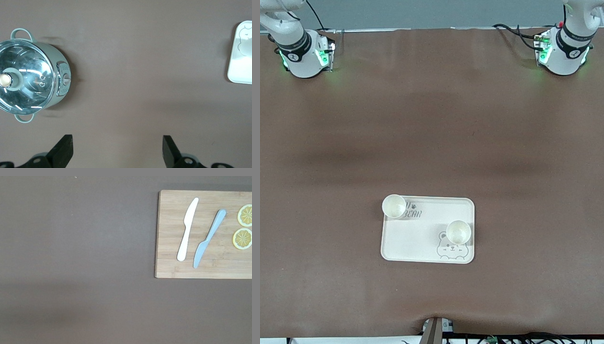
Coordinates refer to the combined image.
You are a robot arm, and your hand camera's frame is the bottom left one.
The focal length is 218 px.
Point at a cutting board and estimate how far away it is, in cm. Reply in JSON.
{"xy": [213, 264], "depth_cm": 62.1}
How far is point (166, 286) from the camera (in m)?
0.64
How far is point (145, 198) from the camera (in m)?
0.59
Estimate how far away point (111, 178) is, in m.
0.58
